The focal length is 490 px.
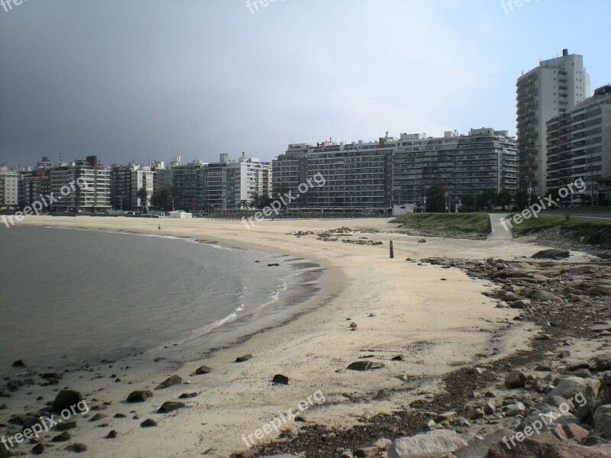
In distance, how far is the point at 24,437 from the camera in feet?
20.8

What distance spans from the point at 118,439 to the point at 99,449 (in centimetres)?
25

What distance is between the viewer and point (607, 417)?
14.6 ft

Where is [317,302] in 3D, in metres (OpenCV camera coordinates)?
(0.39, 2.41, 16.17)

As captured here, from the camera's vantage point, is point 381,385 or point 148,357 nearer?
point 381,385

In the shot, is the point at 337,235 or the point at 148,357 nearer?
the point at 148,357

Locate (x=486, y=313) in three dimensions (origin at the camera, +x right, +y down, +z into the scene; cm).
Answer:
(449, 210, 1228)

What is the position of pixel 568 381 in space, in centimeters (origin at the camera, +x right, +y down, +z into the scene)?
(305, 177, 573)

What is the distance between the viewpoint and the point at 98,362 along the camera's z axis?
10.1 m

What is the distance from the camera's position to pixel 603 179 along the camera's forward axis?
74.0m

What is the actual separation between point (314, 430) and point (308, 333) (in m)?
5.80

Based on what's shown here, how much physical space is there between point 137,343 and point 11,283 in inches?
587

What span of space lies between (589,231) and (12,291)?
31483 mm

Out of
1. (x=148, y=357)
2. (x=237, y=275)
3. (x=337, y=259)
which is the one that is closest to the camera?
(x=148, y=357)

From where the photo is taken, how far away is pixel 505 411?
222 inches

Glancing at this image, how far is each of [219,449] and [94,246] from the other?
4640 cm

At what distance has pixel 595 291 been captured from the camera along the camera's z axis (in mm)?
14250

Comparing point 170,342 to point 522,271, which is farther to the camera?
point 522,271

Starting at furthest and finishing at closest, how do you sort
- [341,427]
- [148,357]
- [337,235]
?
[337,235]
[148,357]
[341,427]

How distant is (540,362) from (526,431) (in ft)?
11.1

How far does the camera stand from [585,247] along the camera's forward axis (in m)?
28.3

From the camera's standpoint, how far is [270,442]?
5.46 m

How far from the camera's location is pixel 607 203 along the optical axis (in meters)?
70.1
